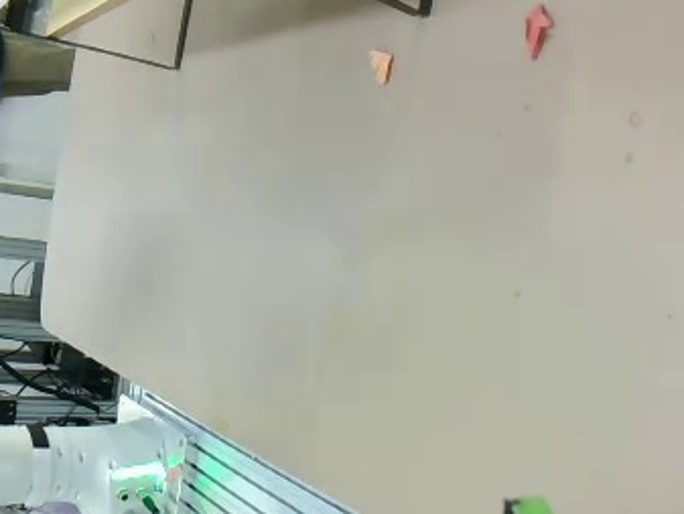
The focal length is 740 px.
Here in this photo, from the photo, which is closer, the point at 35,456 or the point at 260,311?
the point at 260,311

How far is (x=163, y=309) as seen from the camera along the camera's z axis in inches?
30.97

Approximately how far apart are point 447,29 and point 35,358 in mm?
2492

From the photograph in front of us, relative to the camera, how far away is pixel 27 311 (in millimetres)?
2553

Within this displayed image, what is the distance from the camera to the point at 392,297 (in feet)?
1.705

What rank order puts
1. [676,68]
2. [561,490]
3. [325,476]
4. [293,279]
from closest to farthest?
[676,68] → [561,490] → [325,476] → [293,279]

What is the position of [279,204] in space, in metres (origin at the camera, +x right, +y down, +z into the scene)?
(-0.055, -0.047, 0.640)

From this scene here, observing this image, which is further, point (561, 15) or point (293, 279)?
point (293, 279)

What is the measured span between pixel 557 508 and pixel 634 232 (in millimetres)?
162

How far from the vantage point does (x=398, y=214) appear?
1.714 ft

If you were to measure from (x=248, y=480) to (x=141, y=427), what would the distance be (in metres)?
0.255

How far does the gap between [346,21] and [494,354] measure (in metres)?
0.311

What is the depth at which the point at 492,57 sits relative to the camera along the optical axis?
1.542 feet

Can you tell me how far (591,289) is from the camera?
0.397m

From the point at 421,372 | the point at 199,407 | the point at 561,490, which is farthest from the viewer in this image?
the point at 199,407

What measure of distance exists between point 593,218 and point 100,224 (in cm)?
73.7

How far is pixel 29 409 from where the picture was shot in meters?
2.388

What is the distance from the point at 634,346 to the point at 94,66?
36.86 inches

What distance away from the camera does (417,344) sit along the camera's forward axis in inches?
19.56

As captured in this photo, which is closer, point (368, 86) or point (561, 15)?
point (561, 15)

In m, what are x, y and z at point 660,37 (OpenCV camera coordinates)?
(0.181, -0.125, 0.374)

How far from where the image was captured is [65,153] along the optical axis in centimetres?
111.6

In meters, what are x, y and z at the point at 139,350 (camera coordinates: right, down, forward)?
(-0.237, 0.108, 0.824)
